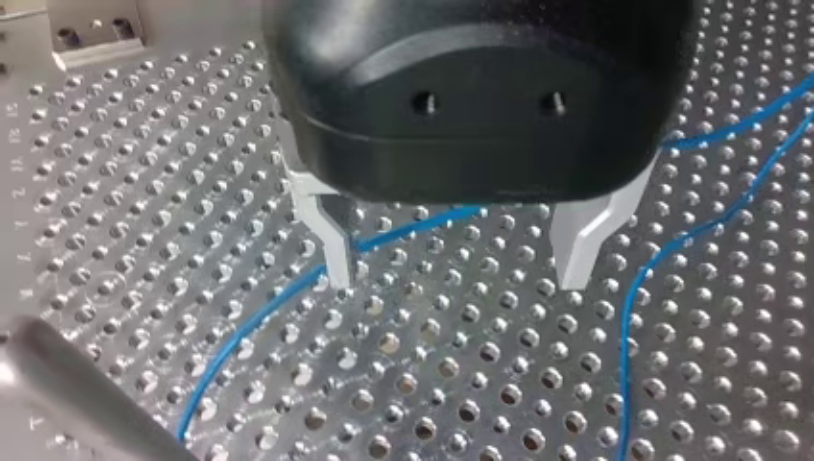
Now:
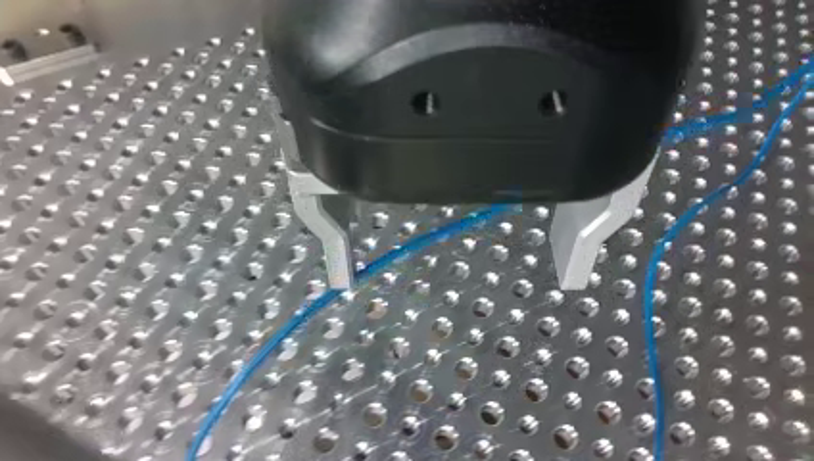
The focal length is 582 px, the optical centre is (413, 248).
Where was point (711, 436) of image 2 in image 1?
[669, 455]
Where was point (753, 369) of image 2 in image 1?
[717, 397]
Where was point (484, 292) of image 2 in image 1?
[474, 299]
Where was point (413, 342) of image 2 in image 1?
[403, 339]
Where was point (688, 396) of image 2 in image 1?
[652, 416]
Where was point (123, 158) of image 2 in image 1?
[159, 146]
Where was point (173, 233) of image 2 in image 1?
[198, 219]
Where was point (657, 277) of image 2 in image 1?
[637, 301]
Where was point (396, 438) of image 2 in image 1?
[380, 424]
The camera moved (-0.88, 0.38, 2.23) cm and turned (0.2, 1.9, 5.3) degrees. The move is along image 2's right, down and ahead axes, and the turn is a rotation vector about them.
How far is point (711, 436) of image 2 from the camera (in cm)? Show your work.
In image 1: (669, 455)
Lens distortion: small
Corrected for the turn = (669, 455) rotated by (-0.2, -1.9, -5.3) degrees = (664, 431)
Parallax in x = 664 − 711 = -47 px
Pixels from centre = 664 − 413 = 251 px
Depth = (focal length × move right − pixels from centre × move ahead) ÷ parallax = (582 × (-0.88) − 251 × 2.23) ÷ (-47) = (-512.16 − 559.73) ÷ (-47) = -1071.89 ÷ (-47) = 22.8 cm
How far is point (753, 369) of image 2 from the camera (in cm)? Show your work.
In image 1: (717, 397)
Lens distortion: small
Corrected for the turn = (717, 397) rotated by (-0.2, -1.9, -5.3) degrees = (705, 369)
Parallax in x = 705 − 753 = -48 px
Pixels from centre = 705 − 413 = 292 px
Depth = (focal length × move right − pixels from centre × move ahead) ÷ parallax = (582 × (-0.88) − 292 × 2.23) ÷ (-48) = (-512.16 − 651.16) ÷ (-48) = -1163.32 ÷ (-48) = 24.2 cm
